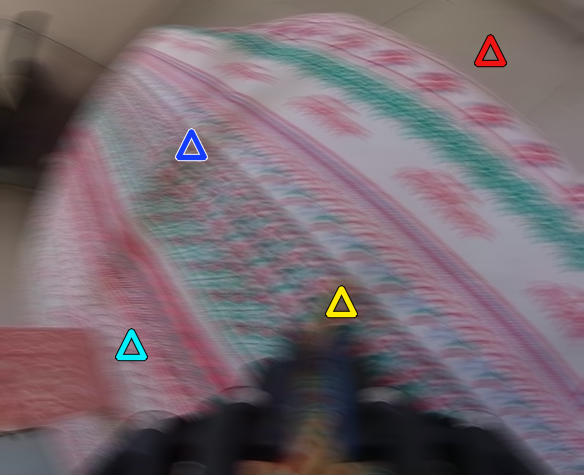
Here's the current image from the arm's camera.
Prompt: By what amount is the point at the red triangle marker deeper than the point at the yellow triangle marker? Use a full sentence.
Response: The point at the red triangle marker is more remote from the camera than the point at the yellow triangle marker by 22.3 cm.

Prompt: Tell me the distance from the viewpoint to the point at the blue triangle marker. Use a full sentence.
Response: From the viewpoint of this photo, the point at the blue triangle marker is 16.9 cm away.

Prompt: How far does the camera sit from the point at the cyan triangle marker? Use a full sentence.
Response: Seen from the camera, the point at the cyan triangle marker lies at a depth of 17.9 cm.

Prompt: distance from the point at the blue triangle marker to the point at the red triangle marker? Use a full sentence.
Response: The distance from the point at the blue triangle marker to the point at the red triangle marker is 49.3 cm.

